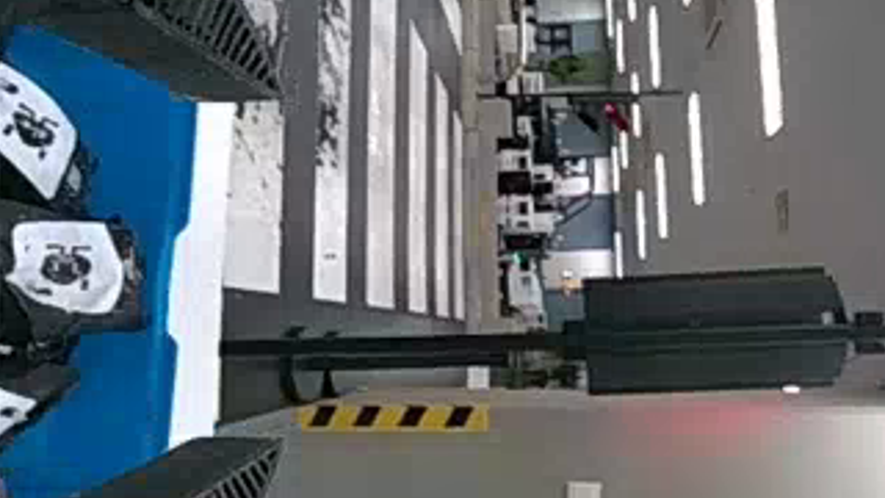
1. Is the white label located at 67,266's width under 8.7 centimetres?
yes
